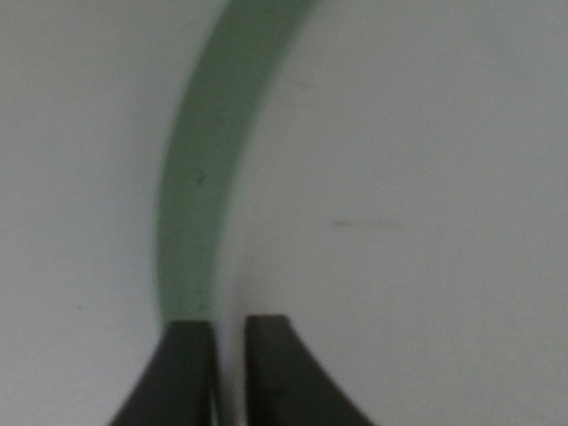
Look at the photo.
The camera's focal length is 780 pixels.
Give me the depth of the green bowl at (210, 135). (in centimeters) Number only.
15.9
Is the white bowl at (473, 187) at less than 20 centimeters from the camera?
Yes
Next, the distance between the surface at (161, 271) and the surface at (361, 236). (in centimeters) Number only.
4.2
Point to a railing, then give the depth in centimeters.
Not in the image
